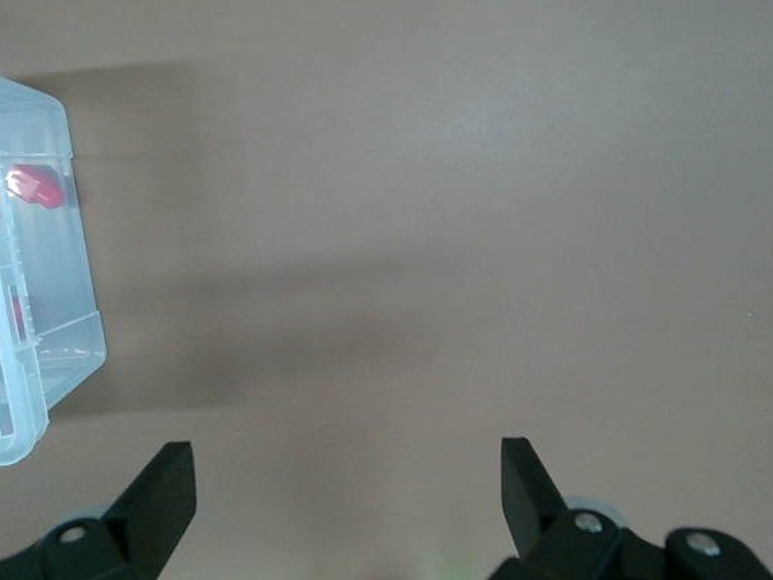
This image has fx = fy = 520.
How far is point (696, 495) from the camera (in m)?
0.64
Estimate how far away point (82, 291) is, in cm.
62.5
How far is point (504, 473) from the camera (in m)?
0.17
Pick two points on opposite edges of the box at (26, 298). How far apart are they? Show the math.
Actual size ≈ 37.8 cm
Opposite edges: (26, 88), (26, 454)
Apparent size = 454 − 88 = 366 px
